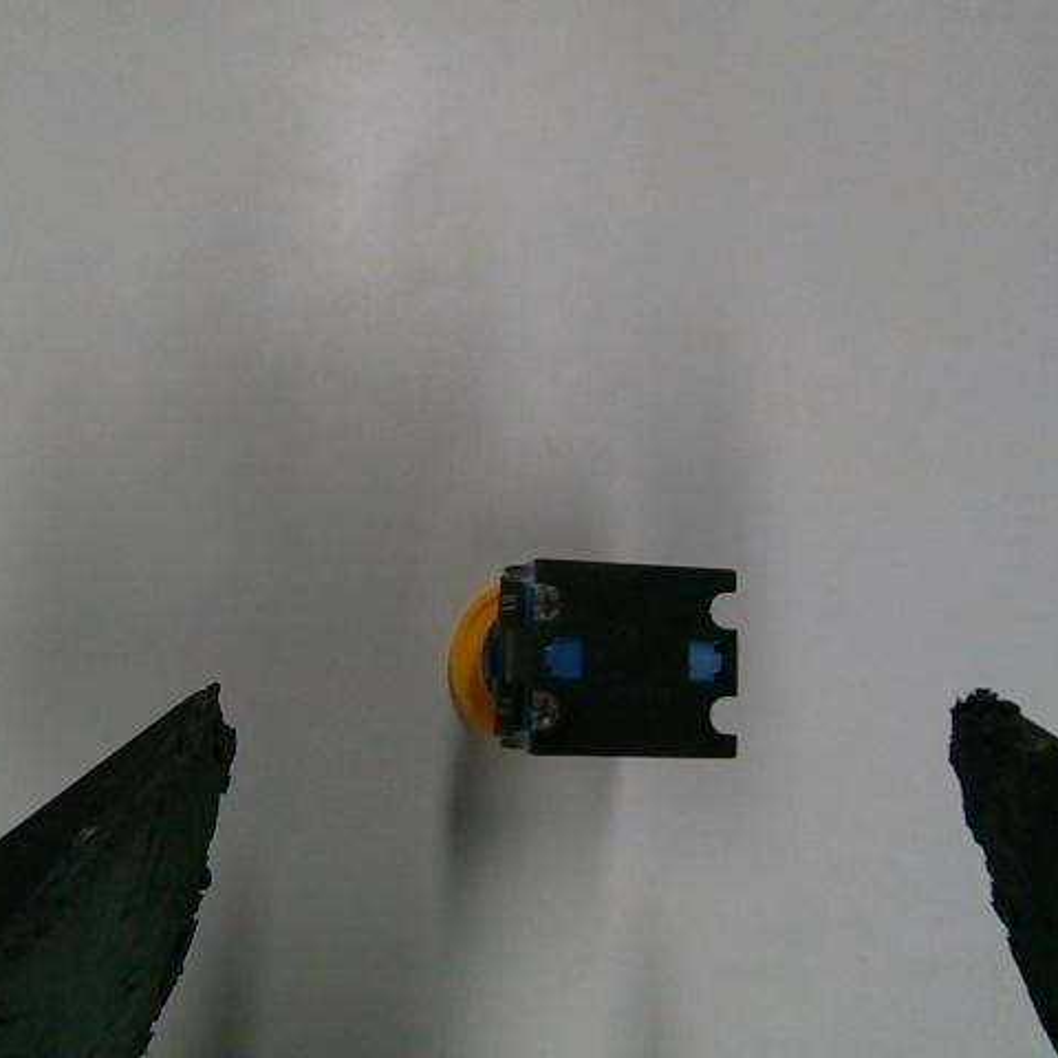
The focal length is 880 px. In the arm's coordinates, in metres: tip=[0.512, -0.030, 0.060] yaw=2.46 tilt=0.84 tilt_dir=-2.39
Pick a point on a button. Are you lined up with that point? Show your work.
Button: pixel (624, 657)
Spot straight below the gripper: (528, 746)
Error right in the picture ≈ 0.014 m
Error up in the picture ≈ 0.014 m
Picture right, in the arm's axes = (cos(yaw), sin(yaw)) = (cos(2.46), sin(2.46)) = (-0.777, 0.630)
Picture up, in the arm's axes = (-sin(yaw), cos(yaw)) = (-0.630, -0.777)
Move = error right × picture right + error up × picture up = 0.014 × (-0.777, 0.630) + 0.014 × (-0.630, -0.777) = (-0.020, -0.002) m
New position = tip + move = (0.512, -0.030) + (-0.020, -0.002) = (0.492, -0.032) m
Distance to move = √((-0.020)² + (-0.002)²) = 0.02010 m
Lined up (within 0.02 m)? 0.02010 ≥ 0.02, so no
